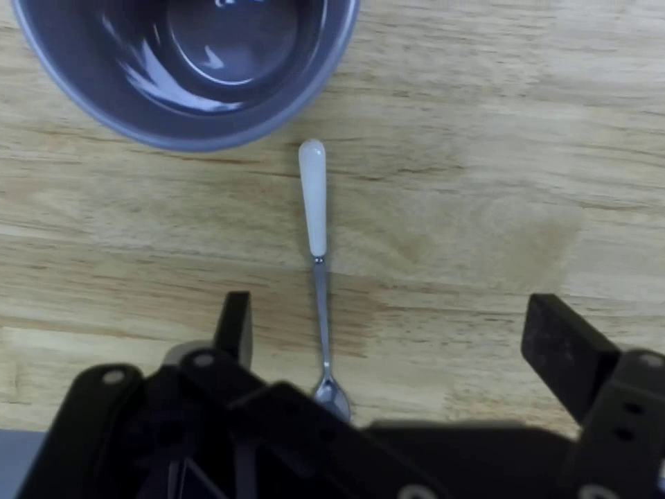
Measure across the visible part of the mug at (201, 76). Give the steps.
True size ~ 6.9 cm
Endpoints: (50, 76), (330, 76)
Size in the image = 330 - 50 = 280 px
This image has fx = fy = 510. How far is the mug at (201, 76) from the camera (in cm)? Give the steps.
Distance = focal length * true size / size in the image = 510 * 6.9 / 280 = 12.6 cm
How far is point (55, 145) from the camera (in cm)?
25.6
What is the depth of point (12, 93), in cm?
24.7
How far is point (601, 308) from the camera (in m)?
0.29
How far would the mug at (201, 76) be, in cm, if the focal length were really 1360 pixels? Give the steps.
Distance = focal length * true size / size in the image = 1360 * 6.9 / 280 = 33.5 cm
